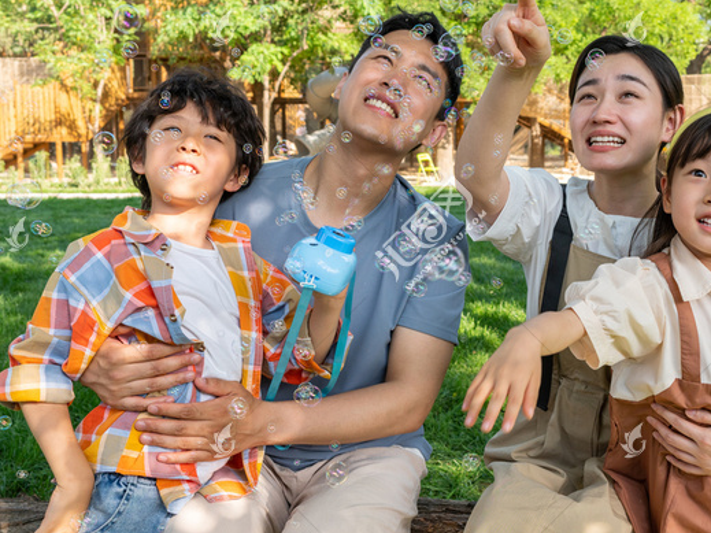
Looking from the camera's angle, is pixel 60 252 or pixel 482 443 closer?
pixel 482 443

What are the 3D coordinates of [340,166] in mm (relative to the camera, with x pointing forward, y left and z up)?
(2200, 40, 289)

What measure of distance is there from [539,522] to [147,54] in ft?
53.6

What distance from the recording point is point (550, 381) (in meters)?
2.11

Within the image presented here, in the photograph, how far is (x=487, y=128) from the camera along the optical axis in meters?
1.98

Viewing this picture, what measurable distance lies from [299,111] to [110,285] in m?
18.9

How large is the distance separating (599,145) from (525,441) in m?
0.84

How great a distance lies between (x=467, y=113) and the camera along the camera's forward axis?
2350mm

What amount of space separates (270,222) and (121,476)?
77 centimetres

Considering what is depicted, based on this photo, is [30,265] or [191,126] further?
[30,265]

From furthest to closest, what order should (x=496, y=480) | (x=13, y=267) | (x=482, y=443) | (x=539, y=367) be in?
(x=13, y=267) → (x=482, y=443) → (x=496, y=480) → (x=539, y=367)

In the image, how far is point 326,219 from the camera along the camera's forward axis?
2198mm

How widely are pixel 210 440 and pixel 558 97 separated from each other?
18833 mm

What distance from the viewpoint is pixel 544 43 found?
6.01ft

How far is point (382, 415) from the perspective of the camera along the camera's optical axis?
1.98 m

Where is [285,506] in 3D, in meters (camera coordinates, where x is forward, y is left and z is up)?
(1.98, 0.17, -0.61)

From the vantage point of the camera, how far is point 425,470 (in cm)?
207

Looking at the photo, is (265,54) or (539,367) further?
(265,54)

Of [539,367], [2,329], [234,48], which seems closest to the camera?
[539,367]

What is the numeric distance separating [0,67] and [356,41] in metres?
9.80

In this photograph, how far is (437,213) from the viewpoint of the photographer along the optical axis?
7.26 ft

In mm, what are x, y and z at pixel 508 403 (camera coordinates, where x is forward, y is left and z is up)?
(1388, -283, -251)

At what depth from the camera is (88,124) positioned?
61.2 feet
